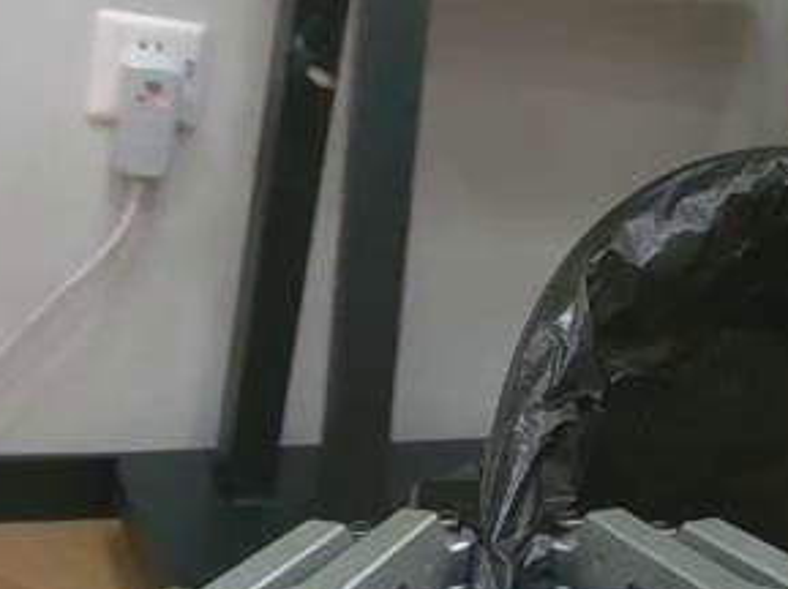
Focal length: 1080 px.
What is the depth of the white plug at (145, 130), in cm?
83.4
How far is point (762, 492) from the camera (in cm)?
28.2
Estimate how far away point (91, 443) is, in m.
0.923
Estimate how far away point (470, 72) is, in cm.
95.8
